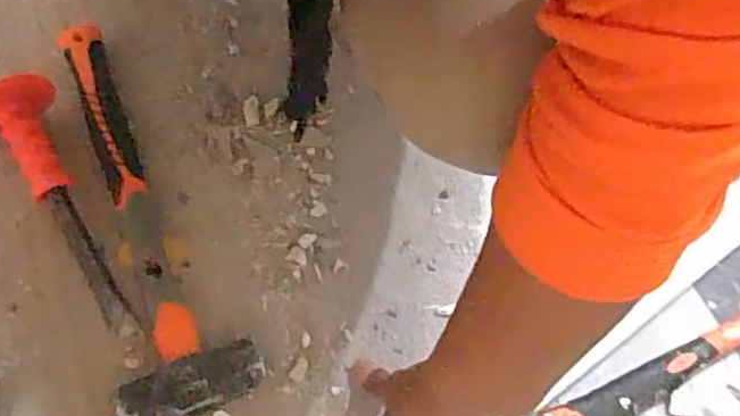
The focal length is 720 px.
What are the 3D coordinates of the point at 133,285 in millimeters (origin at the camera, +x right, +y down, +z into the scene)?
(-186, 62, 558)

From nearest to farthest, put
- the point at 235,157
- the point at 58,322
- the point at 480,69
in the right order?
the point at 480,69 → the point at 58,322 → the point at 235,157

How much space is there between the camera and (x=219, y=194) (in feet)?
1.997

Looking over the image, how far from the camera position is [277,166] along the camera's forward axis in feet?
2.039

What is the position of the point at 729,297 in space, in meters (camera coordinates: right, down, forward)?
(0.292, 0.072, 0.618)

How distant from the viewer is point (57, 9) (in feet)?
2.188

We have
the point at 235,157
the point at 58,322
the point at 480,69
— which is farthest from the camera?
the point at 235,157

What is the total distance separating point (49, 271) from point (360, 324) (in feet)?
0.826

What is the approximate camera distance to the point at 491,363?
399 mm

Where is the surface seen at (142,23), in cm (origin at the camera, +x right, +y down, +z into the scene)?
(-21.9, -17.8, 67.4)

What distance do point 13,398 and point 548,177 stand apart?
43.2 cm

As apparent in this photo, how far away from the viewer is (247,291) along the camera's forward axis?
0.574m

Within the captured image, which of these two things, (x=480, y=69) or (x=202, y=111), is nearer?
(x=480, y=69)

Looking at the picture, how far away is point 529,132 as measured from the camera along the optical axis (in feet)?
1.013

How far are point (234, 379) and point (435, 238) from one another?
205 mm

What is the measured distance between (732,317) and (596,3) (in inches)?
17.40

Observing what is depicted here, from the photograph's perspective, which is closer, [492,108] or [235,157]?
[492,108]

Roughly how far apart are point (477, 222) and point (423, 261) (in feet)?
0.205

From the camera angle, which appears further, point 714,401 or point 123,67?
point 123,67

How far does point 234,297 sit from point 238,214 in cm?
7.3

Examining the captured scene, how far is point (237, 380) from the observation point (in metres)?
0.516

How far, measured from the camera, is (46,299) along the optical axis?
55.2cm

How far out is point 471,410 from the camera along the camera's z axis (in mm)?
418
